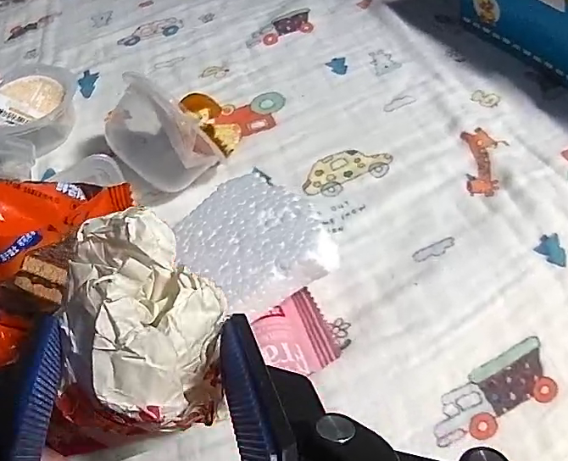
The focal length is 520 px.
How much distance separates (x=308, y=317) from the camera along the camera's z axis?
0.201 metres

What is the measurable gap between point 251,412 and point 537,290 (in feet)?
0.560

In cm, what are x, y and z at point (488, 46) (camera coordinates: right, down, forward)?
(14.9, -12.1, 33.0)

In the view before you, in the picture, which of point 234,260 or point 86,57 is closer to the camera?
point 234,260

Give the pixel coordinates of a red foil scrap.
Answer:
(103,424)

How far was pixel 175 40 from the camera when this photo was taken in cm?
36.9

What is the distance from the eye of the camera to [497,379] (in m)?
0.190

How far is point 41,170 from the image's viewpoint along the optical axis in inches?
11.40

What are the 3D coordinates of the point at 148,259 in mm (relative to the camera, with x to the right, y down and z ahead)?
(-32, 7, 123)

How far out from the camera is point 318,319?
0.661ft

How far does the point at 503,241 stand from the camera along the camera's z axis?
0.756 ft

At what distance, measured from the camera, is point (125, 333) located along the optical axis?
4.41 inches

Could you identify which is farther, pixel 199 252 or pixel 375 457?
pixel 199 252

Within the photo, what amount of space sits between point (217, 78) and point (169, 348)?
0.251m

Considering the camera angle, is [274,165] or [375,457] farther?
[274,165]

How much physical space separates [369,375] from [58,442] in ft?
0.387

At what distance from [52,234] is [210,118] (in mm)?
115

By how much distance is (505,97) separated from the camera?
295 millimetres
